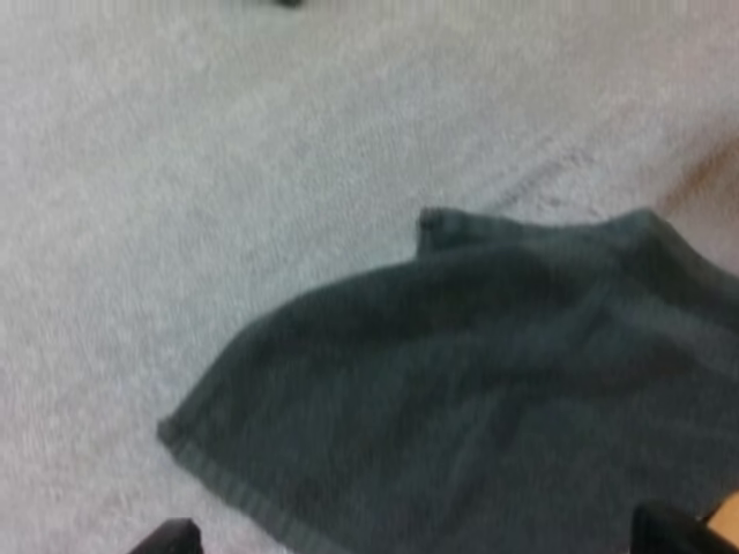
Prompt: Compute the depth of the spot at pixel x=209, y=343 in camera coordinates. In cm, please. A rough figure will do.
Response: approximately 37 centimetres

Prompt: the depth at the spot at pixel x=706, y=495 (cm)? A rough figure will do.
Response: approximately 37 centimetres

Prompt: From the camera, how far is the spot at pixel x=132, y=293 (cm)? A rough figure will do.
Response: approximately 38 centimetres

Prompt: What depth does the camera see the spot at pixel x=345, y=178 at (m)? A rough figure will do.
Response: approximately 0.43 metres

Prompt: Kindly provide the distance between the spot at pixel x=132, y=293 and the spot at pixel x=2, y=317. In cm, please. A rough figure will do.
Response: approximately 6 centimetres

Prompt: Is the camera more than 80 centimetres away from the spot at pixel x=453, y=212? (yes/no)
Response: no

